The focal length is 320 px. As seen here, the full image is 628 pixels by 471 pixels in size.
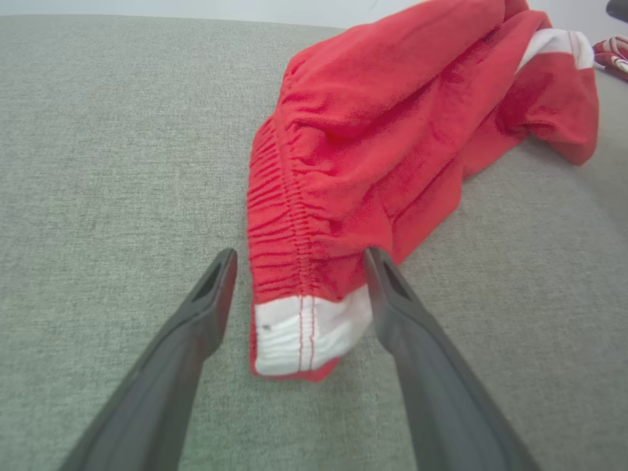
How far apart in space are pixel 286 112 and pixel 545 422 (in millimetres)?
155

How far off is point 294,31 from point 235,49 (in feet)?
0.27

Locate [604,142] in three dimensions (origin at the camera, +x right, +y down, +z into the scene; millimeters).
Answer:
(226, -72, 249)

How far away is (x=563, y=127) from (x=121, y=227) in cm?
25.1

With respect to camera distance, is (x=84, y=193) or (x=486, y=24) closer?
(x=84, y=193)

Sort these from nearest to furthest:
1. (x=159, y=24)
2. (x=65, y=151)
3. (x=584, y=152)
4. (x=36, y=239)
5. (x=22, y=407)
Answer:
(x=22, y=407) < (x=36, y=239) < (x=65, y=151) < (x=584, y=152) < (x=159, y=24)

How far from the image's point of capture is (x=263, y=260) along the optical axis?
3.95 inches

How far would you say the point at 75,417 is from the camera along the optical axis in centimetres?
9.3

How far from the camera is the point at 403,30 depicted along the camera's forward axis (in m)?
0.13

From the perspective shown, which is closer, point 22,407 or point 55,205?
point 22,407

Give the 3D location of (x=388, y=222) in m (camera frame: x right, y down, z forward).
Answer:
(0.033, -0.006, 0.141)

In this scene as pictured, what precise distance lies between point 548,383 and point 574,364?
1.8 cm

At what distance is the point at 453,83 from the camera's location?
0.537 ft

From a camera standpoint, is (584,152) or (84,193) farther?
(584,152)

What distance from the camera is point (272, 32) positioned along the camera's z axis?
30.3 cm

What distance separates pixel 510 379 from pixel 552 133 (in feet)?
0.51

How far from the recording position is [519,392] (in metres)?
0.12

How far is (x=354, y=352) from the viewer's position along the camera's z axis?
0.396 feet

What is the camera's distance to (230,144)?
17.4 cm

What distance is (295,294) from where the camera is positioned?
94 mm

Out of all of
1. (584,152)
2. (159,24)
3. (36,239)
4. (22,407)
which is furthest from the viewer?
(159,24)

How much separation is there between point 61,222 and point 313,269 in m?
0.12

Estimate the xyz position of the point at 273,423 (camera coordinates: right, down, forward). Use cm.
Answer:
(-1.3, 6.4, 10.3)
